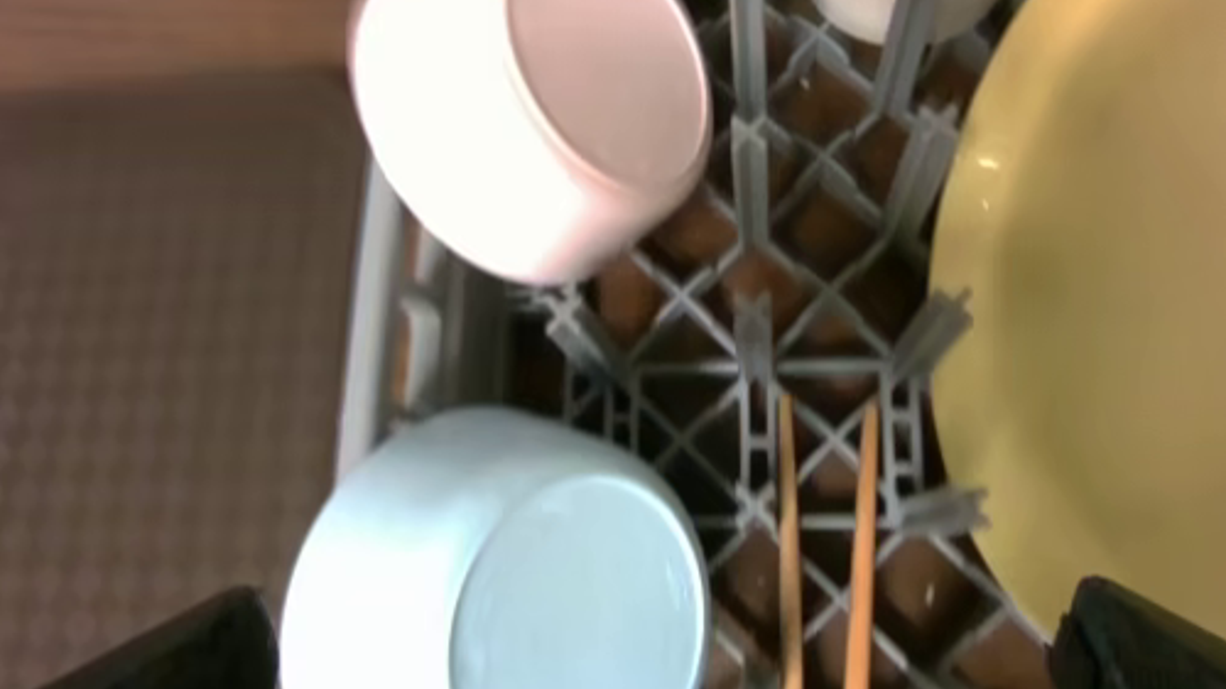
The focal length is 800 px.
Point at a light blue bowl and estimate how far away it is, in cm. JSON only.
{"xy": [501, 611], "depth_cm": 18.6}
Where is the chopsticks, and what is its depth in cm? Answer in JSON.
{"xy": [861, 592], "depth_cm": 25.7}
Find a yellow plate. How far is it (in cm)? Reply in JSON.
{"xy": [1224, 293], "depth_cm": 19.1}
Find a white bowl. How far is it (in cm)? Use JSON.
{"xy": [540, 82], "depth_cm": 21.7}
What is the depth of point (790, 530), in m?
0.273
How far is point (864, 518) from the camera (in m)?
0.265
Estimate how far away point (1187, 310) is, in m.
0.202
